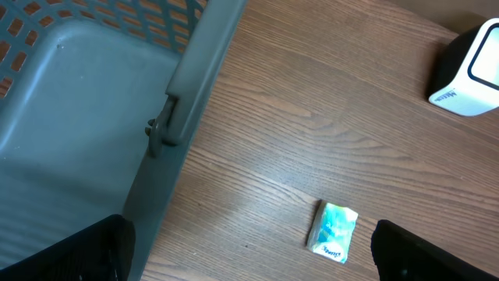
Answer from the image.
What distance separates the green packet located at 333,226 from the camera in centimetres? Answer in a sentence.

Its depth is about 35.2 centimetres.

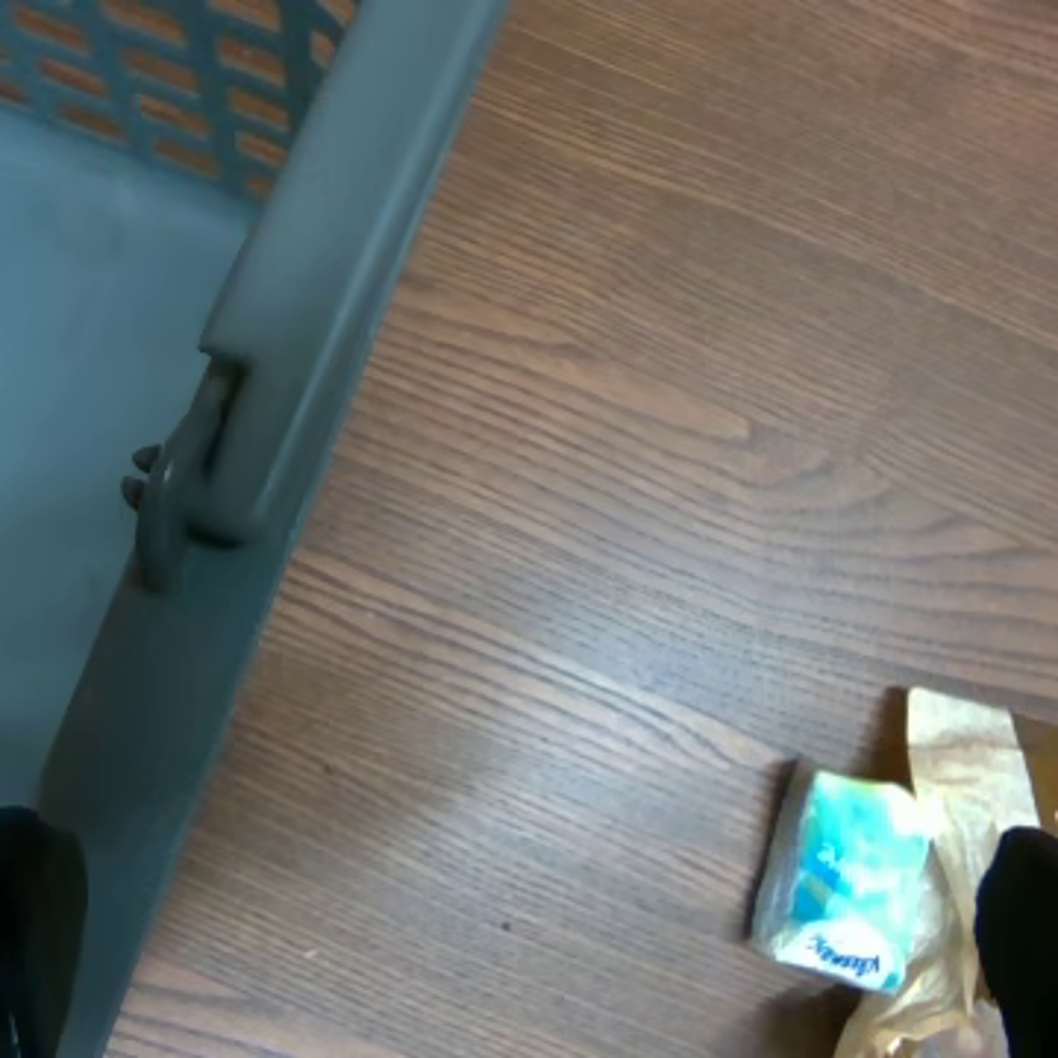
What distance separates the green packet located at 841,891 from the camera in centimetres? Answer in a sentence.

Its depth is about 34.9 centimetres.

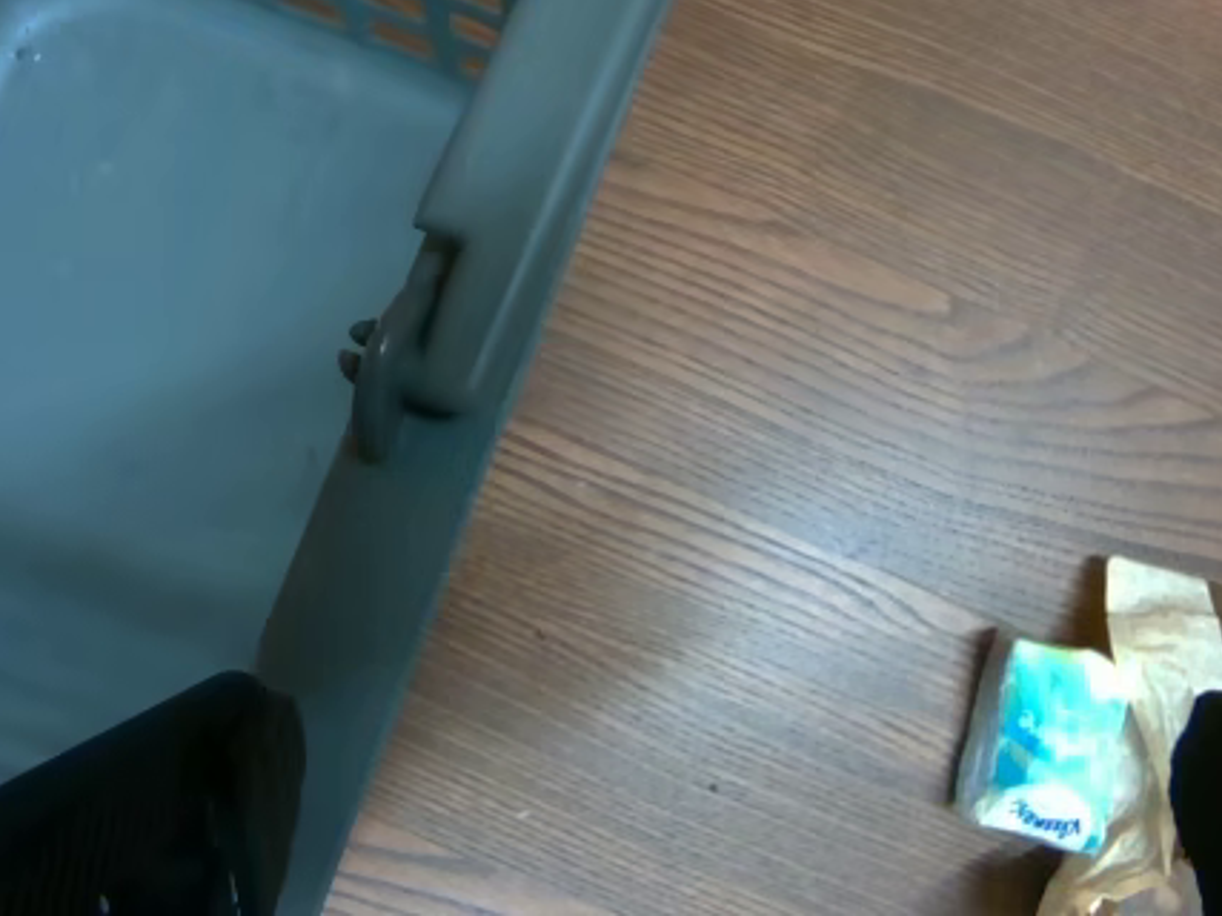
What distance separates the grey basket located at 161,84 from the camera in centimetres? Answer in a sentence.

Its depth is about 34.8 centimetres.

